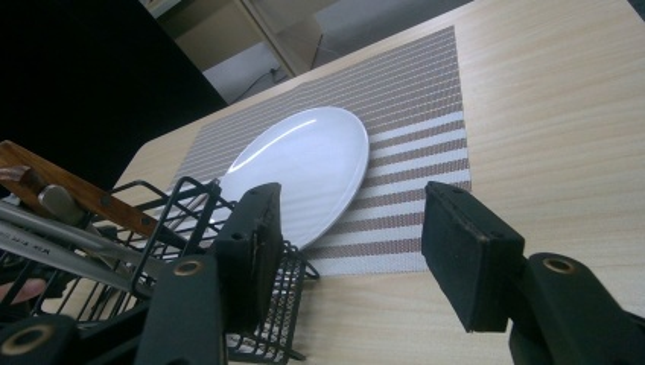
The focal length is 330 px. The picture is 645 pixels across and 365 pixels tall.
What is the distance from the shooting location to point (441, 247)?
0.284 feet

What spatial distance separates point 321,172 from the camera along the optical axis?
0.34 m

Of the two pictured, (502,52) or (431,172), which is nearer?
(431,172)

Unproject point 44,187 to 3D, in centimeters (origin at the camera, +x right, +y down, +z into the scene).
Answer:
(-15.4, 0.3, 18.2)

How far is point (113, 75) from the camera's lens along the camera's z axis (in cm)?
136.9

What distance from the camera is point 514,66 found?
0.30 metres

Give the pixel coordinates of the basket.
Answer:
(189, 221)

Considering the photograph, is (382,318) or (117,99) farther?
(117,99)

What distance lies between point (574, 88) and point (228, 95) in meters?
2.40

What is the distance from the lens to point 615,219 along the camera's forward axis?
0.622 feet

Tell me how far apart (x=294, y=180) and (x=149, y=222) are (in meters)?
0.17

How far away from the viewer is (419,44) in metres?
0.40

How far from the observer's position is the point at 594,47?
0.27 m

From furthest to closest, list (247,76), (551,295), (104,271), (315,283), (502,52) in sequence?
(247,76)
(502,52)
(315,283)
(104,271)
(551,295)

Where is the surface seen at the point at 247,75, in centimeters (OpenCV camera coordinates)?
(-55.8, -80.1, 245.2)

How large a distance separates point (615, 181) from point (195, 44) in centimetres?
192.7

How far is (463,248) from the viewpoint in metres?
0.07

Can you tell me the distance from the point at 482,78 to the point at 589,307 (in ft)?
0.99
